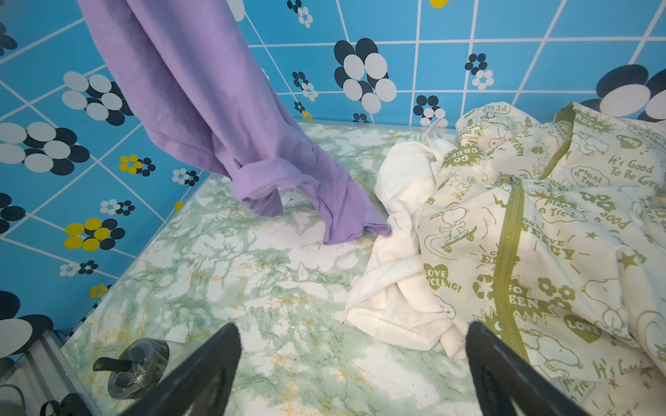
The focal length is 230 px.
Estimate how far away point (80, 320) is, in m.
0.538
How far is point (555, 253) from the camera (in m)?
0.247
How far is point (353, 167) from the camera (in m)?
0.548
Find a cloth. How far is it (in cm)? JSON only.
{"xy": [172, 46], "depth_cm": 21.8}
